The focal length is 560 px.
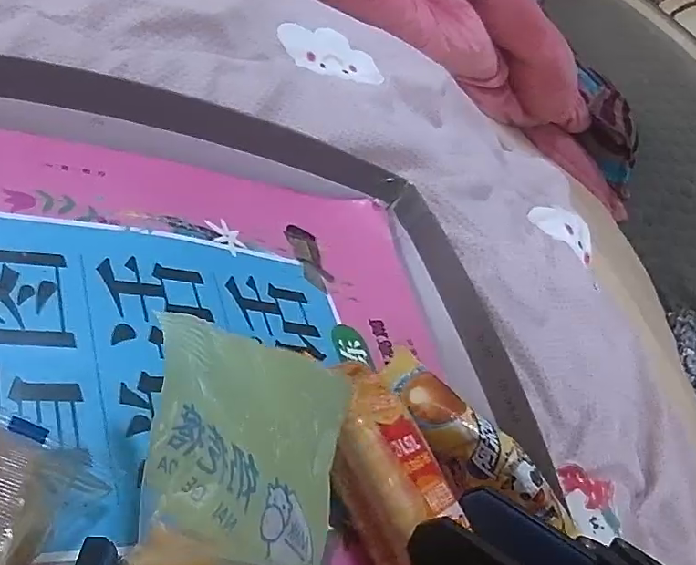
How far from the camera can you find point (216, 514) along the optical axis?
8.9 cm

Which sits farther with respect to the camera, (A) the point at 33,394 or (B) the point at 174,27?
(B) the point at 174,27

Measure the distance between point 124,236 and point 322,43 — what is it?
1.041 feet

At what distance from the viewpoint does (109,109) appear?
0.207 m

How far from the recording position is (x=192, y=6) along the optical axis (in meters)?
0.330

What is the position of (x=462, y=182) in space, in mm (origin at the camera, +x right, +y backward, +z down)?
(86, -405, -74)

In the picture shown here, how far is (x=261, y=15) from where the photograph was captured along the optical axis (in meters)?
0.401

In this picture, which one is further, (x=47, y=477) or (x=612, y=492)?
(x=612, y=492)

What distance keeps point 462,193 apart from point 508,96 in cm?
77.3

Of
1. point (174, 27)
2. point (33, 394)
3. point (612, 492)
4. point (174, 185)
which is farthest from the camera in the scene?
point (612, 492)

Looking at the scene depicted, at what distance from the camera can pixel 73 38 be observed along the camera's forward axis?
0.253 meters

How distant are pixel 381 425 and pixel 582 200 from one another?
1.138 m

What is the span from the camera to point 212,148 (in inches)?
9.57

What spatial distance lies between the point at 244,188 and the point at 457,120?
0.366 m

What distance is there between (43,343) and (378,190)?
0.674 ft

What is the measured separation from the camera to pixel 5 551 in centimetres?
7.8

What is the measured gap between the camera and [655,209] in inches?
55.42

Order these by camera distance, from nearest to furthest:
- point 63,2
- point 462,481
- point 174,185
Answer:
point 462,481 < point 174,185 < point 63,2

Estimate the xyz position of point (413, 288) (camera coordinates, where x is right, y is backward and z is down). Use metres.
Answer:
(0.034, -0.287, 0.002)

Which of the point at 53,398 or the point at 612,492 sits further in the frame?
the point at 612,492

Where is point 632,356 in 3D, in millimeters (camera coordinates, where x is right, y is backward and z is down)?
(285, -505, 55)

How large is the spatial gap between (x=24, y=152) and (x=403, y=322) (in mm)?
180

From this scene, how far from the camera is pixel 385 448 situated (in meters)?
0.170
